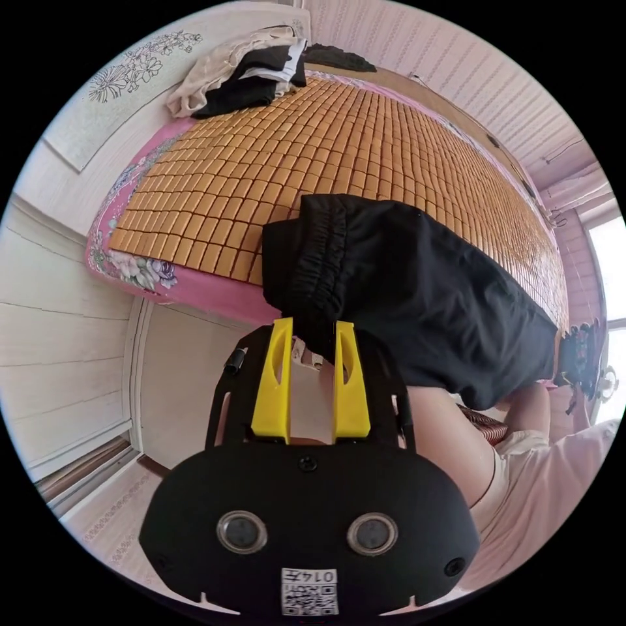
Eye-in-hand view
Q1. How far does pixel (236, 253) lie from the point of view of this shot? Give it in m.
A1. 0.237 m.

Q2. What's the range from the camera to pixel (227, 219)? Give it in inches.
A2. 9.4 in.

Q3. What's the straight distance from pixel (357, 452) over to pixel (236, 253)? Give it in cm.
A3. 26.2 cm.

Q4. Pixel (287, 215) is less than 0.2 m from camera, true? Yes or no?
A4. No.

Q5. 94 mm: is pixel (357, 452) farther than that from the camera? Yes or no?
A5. No.

